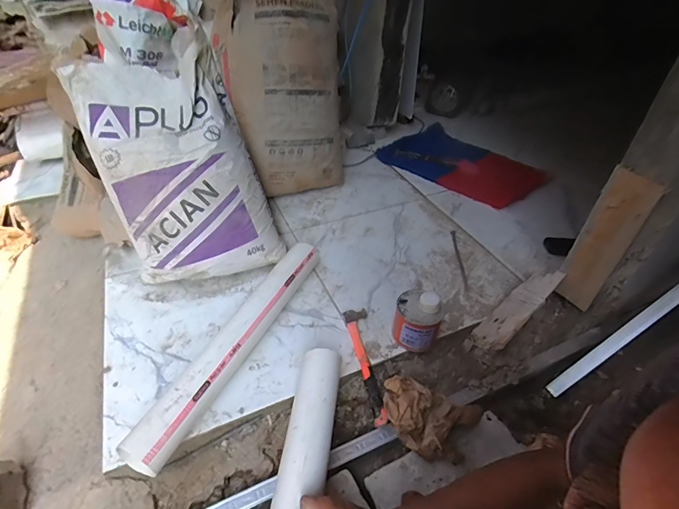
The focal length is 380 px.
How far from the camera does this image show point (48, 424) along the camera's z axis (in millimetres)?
735

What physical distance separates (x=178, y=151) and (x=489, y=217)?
887 mm

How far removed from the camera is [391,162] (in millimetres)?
1412

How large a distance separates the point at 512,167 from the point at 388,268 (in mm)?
755

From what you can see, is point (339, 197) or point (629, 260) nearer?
point (629, 260)

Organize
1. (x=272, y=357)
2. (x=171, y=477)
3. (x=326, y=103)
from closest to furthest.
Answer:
1. (x=171, y=477)
2. (x=272, y=357)
3. (x=326, y=103)

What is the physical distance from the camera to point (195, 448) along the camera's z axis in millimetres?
680

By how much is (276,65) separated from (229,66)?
0.131 m

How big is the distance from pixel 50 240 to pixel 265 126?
0.745 m

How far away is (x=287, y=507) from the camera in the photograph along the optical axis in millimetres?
536

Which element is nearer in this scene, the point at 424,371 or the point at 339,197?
the point at 424,371

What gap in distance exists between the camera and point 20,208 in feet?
4.057

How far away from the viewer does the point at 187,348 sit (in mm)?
797

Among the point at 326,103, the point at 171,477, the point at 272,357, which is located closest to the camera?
the point at 171,477

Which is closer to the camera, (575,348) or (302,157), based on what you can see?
(575,348)

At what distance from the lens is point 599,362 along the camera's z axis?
0.799 m

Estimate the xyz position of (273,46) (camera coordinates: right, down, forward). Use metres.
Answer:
(-0.183, -0.576, 1.048)

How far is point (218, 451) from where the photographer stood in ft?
2.253

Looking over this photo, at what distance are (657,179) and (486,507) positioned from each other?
2.120 ft

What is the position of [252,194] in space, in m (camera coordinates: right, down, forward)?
(-0.207, -0.144, 0.905)

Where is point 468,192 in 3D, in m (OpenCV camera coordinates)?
(0.456, -0.220, 1.336)

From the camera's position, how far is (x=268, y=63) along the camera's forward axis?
1058 millimetres

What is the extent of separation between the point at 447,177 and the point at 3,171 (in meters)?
1.716
